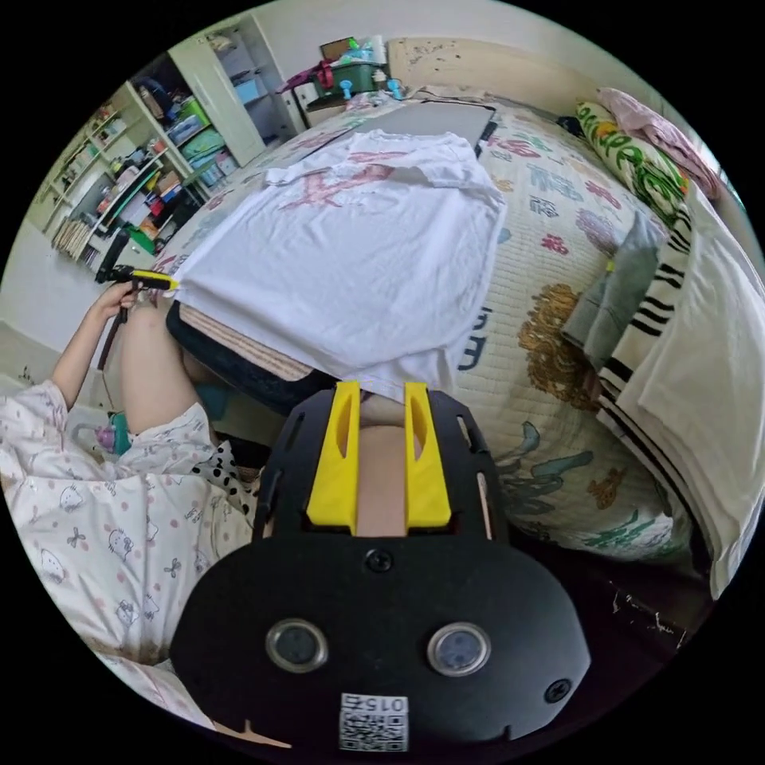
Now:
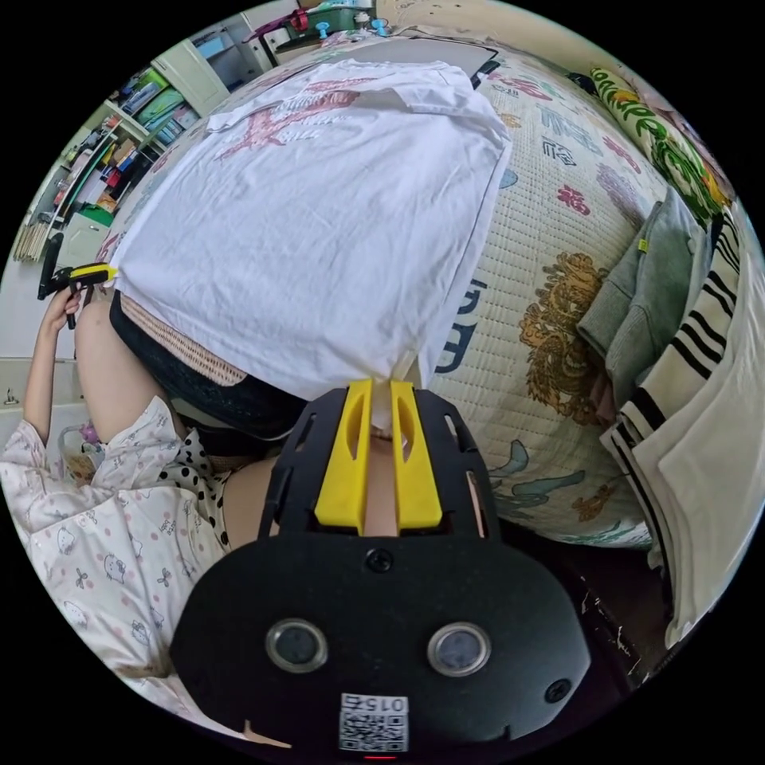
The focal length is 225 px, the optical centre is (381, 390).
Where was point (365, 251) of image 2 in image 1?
[409, 288]
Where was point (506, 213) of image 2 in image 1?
[503, 261]
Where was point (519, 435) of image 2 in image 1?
[528, 417]
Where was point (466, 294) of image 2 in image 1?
[478, 317]
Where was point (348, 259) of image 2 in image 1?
[398, 292]
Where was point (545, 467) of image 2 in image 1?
[555, 446]
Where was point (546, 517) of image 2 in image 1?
[565, 506]
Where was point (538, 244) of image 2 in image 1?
[527, 280]
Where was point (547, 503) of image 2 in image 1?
[563, 487]
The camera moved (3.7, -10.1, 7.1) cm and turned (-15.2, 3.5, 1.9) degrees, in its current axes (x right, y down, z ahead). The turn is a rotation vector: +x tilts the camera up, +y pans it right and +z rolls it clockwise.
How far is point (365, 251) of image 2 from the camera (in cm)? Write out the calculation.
Same point in image 1: (409, 288)
Lens distortion: too large to triangulate
Depth ≈ 22.3 cm
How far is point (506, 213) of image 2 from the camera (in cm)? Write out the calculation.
Same point in image 1: (503, 261)
Lens distortion: too large to triangulate
Depth ≈ 21.6 cm
